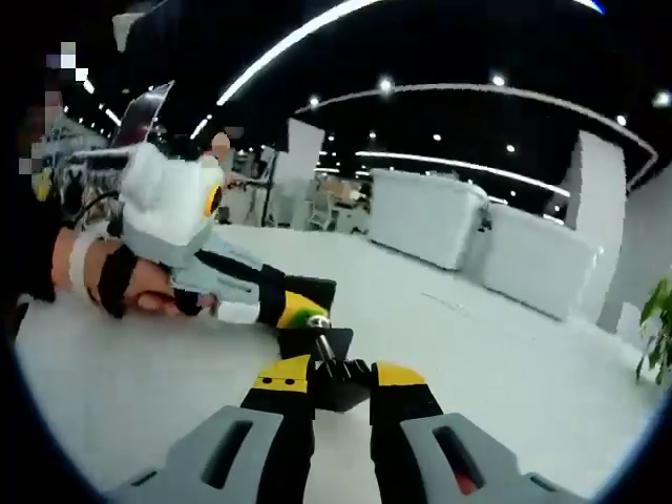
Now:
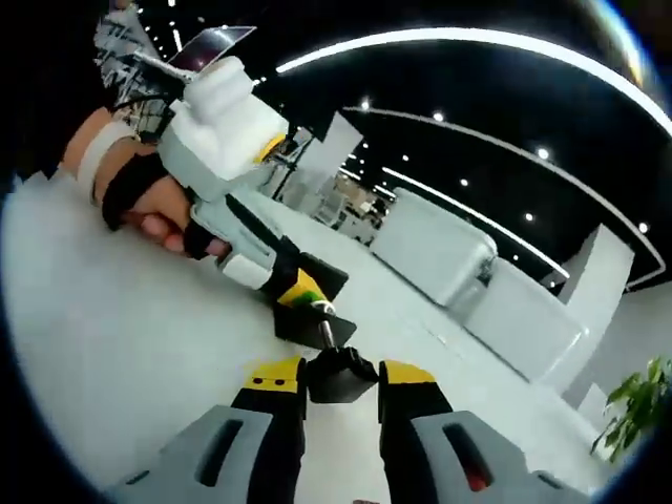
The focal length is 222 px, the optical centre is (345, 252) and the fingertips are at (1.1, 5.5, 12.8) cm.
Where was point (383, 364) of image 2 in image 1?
[375, 366]
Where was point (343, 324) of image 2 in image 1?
[340, 333]
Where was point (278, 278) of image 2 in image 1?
[268, 308]
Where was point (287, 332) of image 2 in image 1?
[292, 352]
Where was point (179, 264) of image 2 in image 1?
[182, 323]
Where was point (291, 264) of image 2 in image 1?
[276, 290]
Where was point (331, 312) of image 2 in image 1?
[325, 325]
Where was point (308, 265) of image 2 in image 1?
[294, 285]
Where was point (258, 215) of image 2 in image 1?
[233, 256]
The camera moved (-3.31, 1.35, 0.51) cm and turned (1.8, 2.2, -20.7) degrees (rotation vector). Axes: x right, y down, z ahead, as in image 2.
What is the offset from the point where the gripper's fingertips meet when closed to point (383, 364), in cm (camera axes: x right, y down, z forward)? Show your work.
Same point in image 1: (375, 366)
Lens distortion: too large to triangulate
Depth ≈ 9.6 cm
Right of the camera ≈ 1.8 cm
Down from the camera ≈ 5.4 cm
From the fingertips = (right, down, depth) - fingertips = (1.8, 5.4, 9.6) - (1.1, 5.5, 12.8) = (0.7, -0.1, -3.2) cm
Between the fingers? maybe
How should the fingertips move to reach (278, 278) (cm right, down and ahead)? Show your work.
Same point in image 1: (268, 308)
Lens distortion: too large to triangulate
Depth ≈ 15.1 cm
Right of the camera ≈ -4.7 cm
Down from the camera ≈ 1.9 cm
From the fingertips = (right, down, depth) - fingertips = (-4.7, 1.9, 15.1) - (1.1, 5.5, 12.8) = (-5.8, -3.6, 2.3) cm
Between the fingers? no
